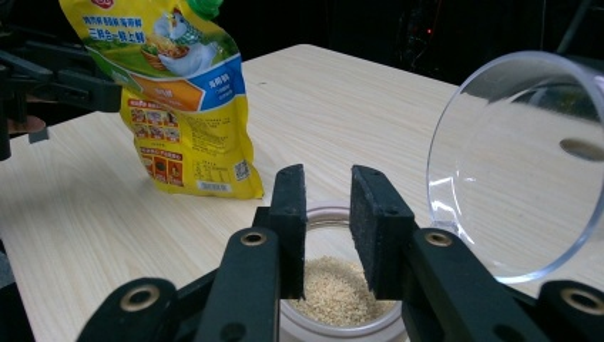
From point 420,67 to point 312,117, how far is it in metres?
1.789

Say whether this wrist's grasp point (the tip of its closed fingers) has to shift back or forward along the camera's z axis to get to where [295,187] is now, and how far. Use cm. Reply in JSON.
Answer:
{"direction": "back", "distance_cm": 2.2}

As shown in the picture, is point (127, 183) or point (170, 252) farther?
point (127, 183)

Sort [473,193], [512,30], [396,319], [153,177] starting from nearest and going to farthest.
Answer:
1. [396,319]
2. [473,193]
3. [153,177]
4. [512,30]

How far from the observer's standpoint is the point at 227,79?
236 mm

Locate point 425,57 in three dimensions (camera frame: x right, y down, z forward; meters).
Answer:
(0.775, -0.708, 1.932)

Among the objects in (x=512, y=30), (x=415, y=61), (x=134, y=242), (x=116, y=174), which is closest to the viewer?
(x=134, y=242)

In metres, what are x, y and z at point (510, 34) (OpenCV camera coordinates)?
(1.111, -0.722, 1.631)

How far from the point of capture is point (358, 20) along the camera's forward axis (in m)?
1.592

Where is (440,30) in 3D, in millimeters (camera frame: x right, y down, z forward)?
(821, -825, 1813)

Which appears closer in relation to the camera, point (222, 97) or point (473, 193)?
point (473, 193)

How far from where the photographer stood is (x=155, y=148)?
292mm

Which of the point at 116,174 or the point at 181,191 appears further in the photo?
the point at 116,174

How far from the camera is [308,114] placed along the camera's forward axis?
447mm

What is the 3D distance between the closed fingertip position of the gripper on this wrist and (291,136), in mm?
295

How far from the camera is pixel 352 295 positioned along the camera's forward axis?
16.7cm

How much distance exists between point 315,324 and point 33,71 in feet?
0.873

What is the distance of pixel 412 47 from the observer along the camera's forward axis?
191.2 centimetres

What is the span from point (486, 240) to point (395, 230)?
80 millimetres

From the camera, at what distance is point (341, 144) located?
38.6 centimetres

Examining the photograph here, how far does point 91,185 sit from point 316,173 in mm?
242

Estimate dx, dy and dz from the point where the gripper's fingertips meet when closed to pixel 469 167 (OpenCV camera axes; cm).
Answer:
(7.0, -0.8, 3.3)

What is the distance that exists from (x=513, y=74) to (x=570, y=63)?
0.024 metres

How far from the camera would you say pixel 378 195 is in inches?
3.31

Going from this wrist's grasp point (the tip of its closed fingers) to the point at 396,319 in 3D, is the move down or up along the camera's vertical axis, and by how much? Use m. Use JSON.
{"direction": "down", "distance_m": 0.052}

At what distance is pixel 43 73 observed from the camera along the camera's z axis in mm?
230

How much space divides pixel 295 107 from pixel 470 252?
1.372 ft
